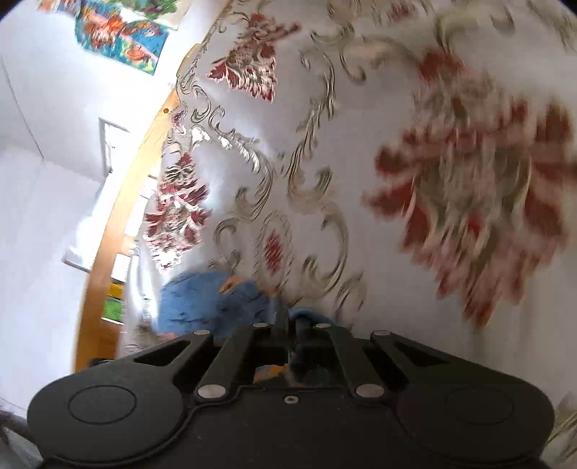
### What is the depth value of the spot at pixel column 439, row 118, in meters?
About 0.166 meters.

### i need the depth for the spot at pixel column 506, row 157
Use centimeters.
About 11.3 centimeters.

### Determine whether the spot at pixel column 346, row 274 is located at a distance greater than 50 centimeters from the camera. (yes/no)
No.

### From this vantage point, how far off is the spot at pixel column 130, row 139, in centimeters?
About 114.2 centimeters.

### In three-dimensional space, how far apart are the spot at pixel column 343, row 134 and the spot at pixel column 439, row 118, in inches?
About 3.9 inches.

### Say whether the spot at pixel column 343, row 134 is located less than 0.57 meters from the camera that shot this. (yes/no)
Yes.

